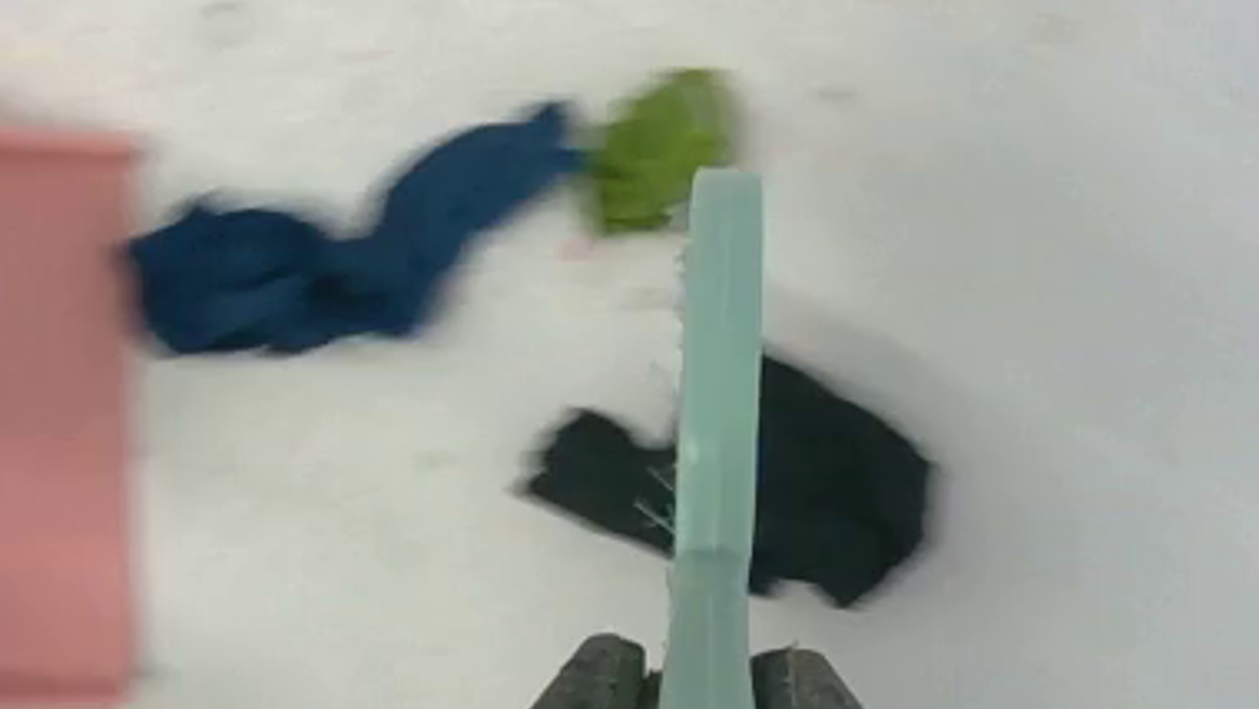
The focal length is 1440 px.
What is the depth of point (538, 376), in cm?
37.1
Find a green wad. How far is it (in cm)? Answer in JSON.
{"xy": [660, 150], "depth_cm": 35.5}
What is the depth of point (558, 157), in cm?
35.8
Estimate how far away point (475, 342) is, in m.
0.368
